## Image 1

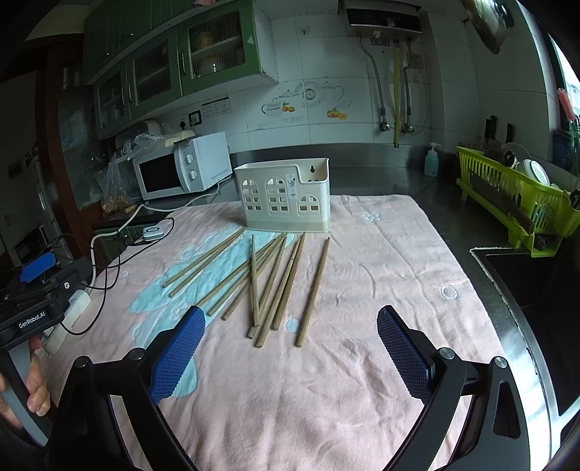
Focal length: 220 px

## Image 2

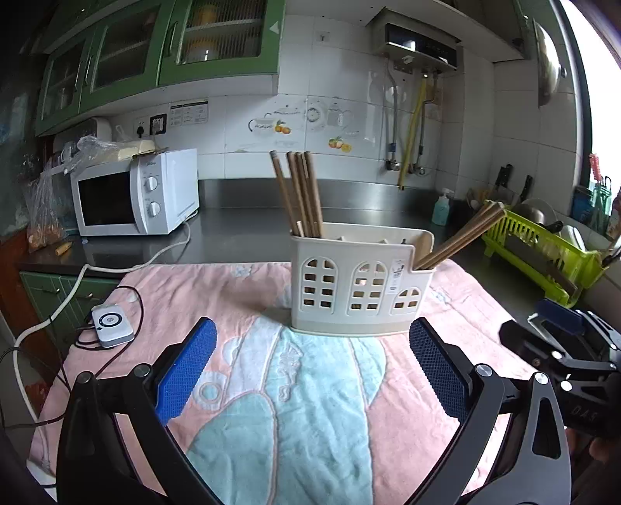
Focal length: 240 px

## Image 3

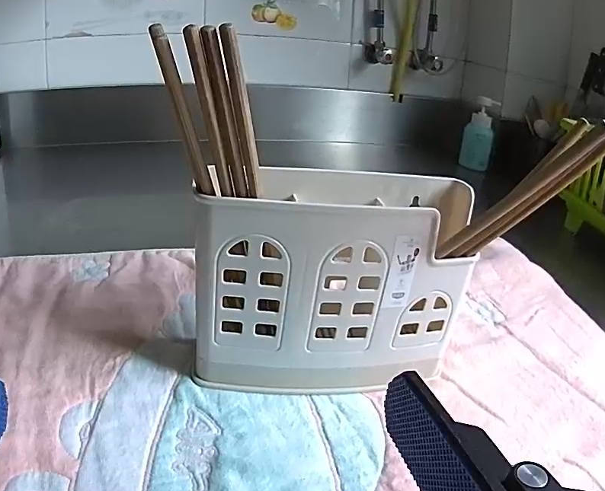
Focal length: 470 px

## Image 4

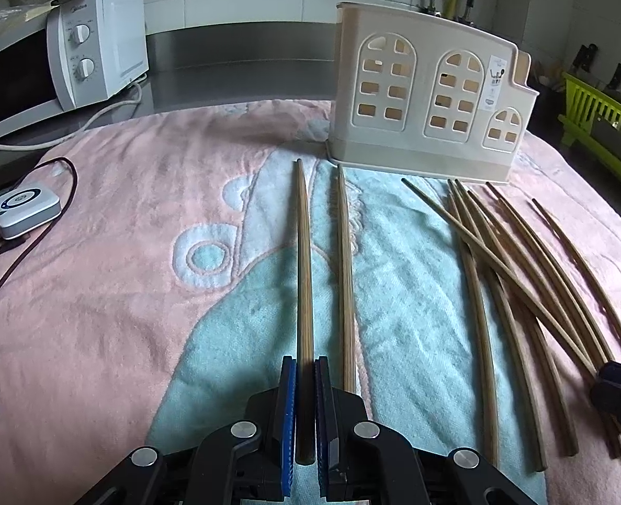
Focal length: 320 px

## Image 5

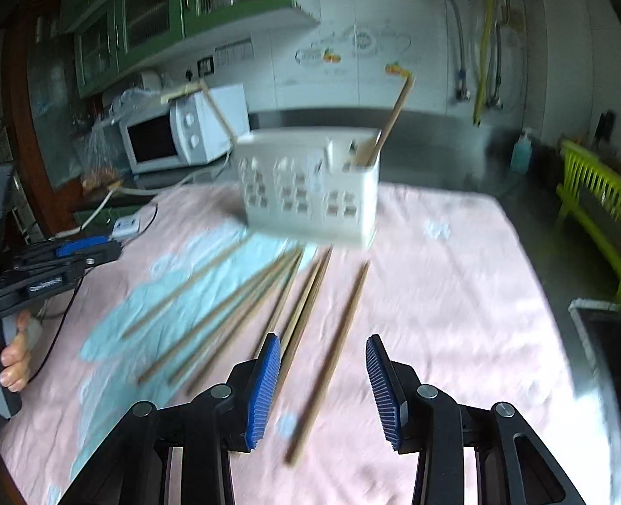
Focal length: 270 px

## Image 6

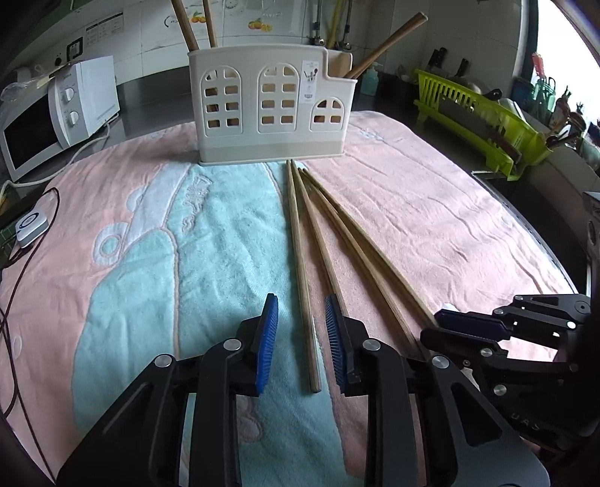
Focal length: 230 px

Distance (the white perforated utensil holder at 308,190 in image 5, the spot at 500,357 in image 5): 0.285 metres
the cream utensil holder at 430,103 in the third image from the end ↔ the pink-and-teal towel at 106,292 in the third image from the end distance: 0.268 metres
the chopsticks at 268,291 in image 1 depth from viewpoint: 0.320 metres
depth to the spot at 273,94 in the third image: 0.977 metres
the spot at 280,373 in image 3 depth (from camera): 0.318 metres
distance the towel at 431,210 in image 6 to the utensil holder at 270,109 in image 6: 0.212 metres
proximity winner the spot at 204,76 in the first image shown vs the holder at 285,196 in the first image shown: The holder at 285,196 in the first image shown
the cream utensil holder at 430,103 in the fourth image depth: 0.233 metres
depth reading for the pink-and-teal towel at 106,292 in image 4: 0.155 metres
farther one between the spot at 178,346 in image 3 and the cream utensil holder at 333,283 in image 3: The spot at 178,346 in image 3
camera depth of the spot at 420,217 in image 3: 0.279 metres
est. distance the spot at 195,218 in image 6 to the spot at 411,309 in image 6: 0.193 metres
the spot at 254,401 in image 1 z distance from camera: 0.181 metres
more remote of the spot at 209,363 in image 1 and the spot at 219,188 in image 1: The spot at 219,188 in image 1
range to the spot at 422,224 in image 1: 0.441 metres
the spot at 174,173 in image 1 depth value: 0.888 metres
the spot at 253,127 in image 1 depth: 1.066 metres
